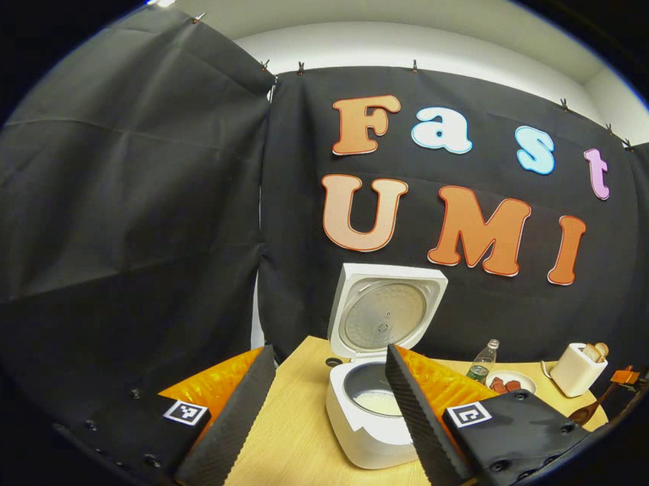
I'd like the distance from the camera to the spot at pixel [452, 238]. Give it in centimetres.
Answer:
76.3 cm
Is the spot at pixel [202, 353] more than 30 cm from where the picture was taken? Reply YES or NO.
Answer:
YES
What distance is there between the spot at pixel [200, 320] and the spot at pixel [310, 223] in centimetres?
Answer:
61.0 cm
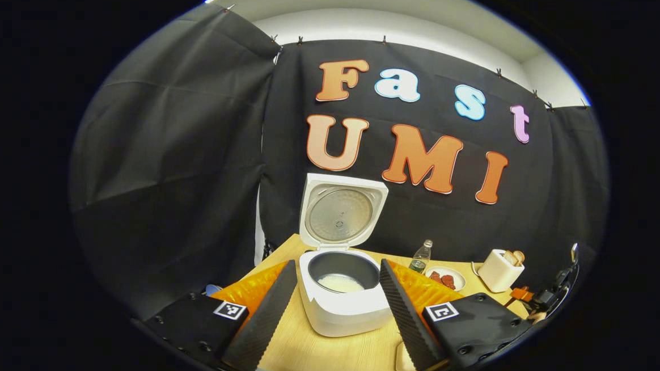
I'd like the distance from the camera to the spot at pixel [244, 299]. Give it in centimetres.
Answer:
7.8 cm
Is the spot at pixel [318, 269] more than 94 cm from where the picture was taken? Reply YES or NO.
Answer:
NO
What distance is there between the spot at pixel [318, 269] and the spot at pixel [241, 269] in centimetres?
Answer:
77.3 cm
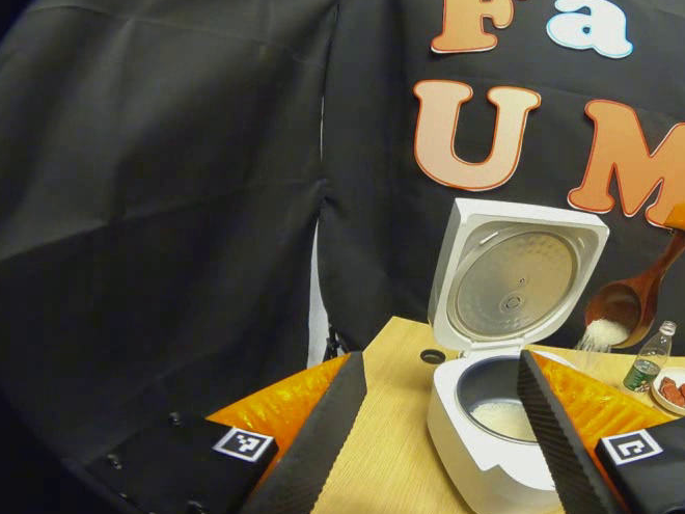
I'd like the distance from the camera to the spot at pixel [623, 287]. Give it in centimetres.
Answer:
27.6 cm
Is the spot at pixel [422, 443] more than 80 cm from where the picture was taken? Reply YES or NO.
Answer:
NO
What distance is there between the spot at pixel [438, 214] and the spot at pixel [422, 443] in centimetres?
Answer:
64.0 cm
